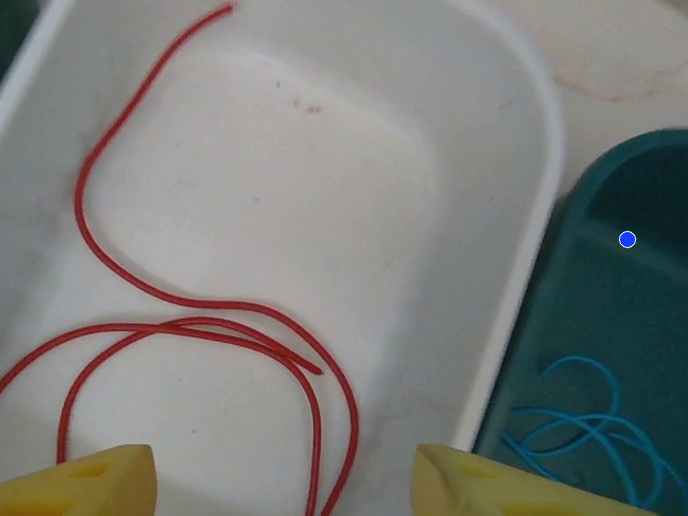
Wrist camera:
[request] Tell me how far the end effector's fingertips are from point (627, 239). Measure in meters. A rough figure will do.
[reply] 0.21
